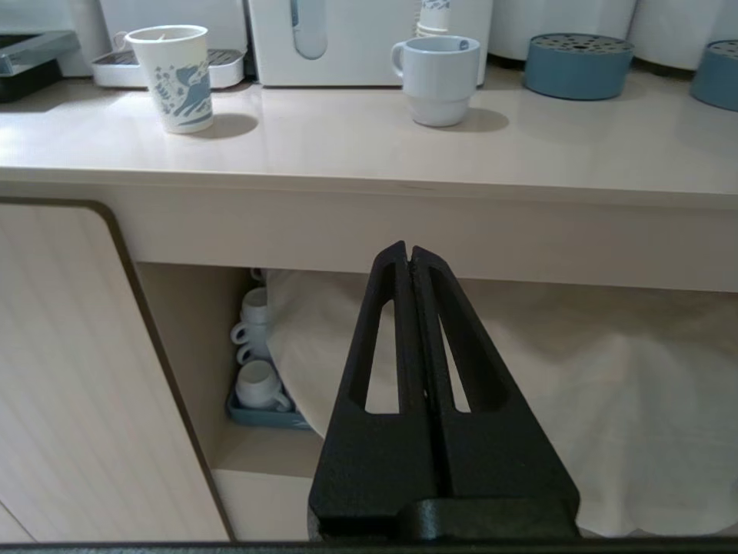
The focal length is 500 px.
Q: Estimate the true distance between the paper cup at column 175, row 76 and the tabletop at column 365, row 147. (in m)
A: 0.193
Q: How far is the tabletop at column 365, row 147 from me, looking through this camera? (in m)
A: 0.482
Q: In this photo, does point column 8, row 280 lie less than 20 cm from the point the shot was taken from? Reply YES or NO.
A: NO
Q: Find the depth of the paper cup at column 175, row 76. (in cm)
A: 47.6
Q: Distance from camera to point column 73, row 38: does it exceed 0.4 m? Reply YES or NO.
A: YES
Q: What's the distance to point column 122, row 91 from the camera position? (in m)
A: 0.637
